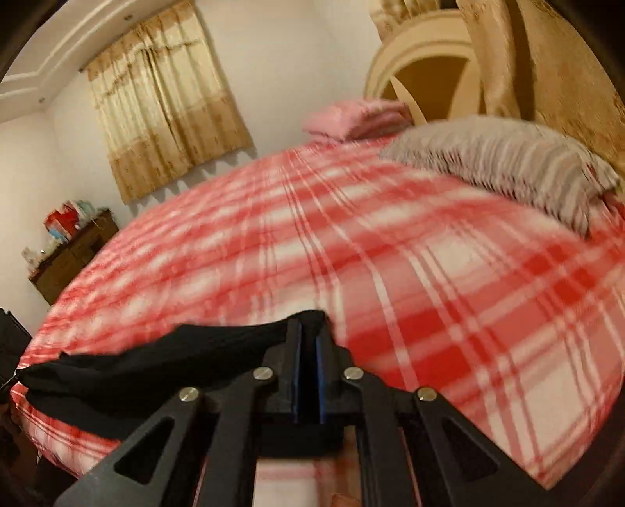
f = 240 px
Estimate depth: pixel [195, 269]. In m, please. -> Approximately 0.45m.
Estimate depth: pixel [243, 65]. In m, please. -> Approximately 1.60m.
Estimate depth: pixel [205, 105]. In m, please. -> Approximately 1.74m.
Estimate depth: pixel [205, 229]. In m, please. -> Approximately 0.61m.
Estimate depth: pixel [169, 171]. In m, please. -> Approximately 2.03m.
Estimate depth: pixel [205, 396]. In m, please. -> Approximately 0.07m.
